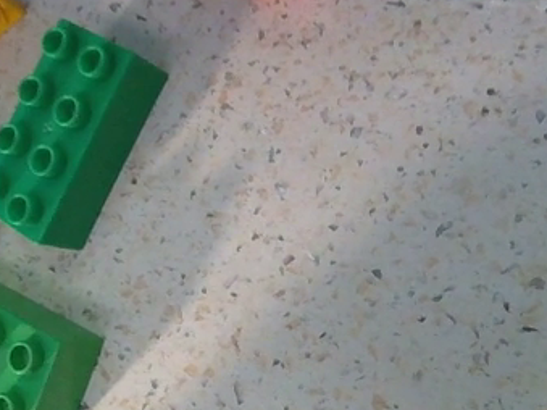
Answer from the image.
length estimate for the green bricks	6 cm
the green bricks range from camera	19 cm
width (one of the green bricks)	4 cm
